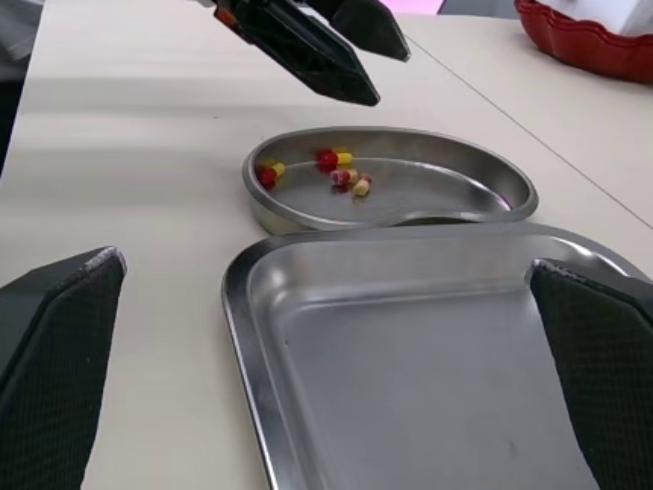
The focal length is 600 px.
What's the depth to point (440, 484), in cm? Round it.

21

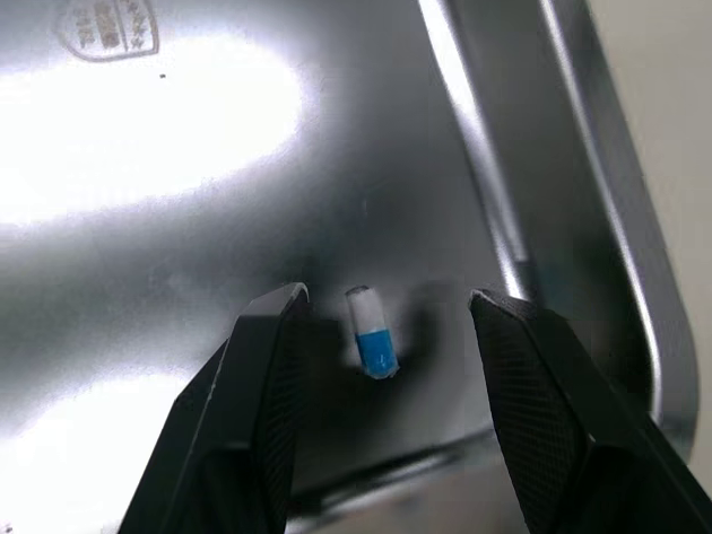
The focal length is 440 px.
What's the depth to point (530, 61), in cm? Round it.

11

